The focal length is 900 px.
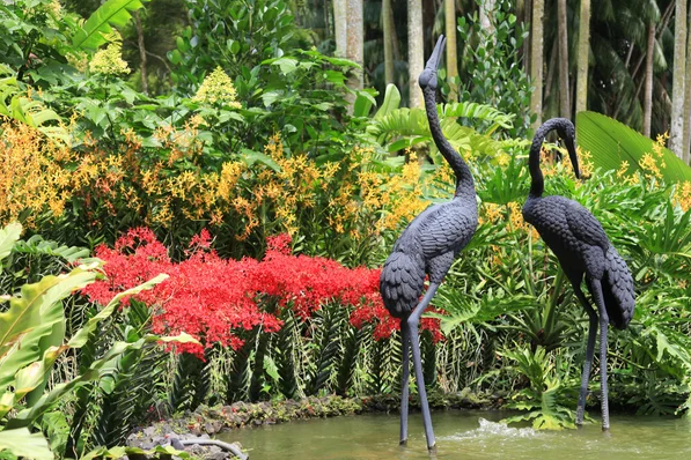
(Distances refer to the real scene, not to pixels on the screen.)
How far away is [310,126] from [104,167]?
2.20m

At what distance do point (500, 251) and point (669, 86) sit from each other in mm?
26809

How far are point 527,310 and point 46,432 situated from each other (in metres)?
3.81

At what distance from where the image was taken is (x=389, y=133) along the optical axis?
1021 cm

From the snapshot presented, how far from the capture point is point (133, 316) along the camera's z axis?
5.44m

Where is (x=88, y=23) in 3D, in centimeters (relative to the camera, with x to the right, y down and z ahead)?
(-248, -200, 871)

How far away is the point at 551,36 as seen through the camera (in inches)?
1030

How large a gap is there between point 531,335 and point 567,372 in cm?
40

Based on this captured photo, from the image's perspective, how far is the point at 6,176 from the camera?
597 cm

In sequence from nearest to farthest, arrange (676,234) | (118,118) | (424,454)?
(424,454), (676,234), (118,118)

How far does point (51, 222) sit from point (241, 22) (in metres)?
2.90

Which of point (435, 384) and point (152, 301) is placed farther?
point (435, 384)

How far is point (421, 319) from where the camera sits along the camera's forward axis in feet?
22.4

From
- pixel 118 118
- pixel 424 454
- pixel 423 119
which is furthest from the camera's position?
pixel 423 119

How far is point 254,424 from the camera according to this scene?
20.5ft

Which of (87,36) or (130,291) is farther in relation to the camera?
(87,36)

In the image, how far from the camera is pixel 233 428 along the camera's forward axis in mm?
6105

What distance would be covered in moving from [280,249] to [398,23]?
78.4 ft

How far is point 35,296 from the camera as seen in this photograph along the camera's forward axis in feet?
12.5

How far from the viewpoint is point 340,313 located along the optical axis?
7.05 m

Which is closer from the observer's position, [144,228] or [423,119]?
[144,228]

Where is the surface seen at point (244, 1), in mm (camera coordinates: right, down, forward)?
(-958, -2176, 8578)

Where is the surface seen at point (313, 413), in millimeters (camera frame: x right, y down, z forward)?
(-238, 1347, 6617)
